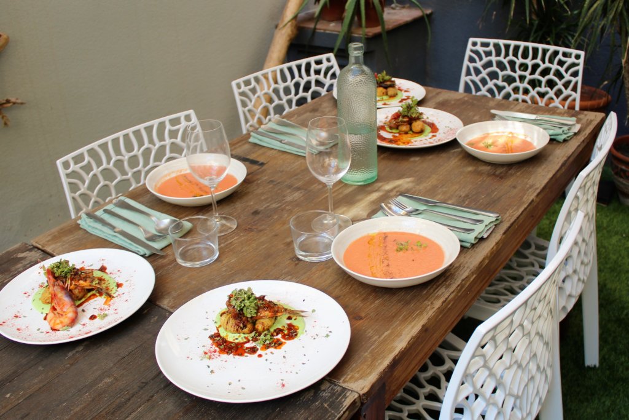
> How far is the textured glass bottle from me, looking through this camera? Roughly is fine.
around 6 feet
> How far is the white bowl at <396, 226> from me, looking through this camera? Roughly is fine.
around 5 feet
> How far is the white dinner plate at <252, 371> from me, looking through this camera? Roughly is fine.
around 4 feet
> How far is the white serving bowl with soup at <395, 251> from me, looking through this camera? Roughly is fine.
around 5 feet
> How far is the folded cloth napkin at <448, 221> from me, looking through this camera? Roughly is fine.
around 5 feet
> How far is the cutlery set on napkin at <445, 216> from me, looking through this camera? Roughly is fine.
around 5 feet
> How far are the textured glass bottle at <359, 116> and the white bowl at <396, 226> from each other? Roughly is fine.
around 1 foot
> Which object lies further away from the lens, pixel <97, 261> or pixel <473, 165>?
pixel <473, 165>
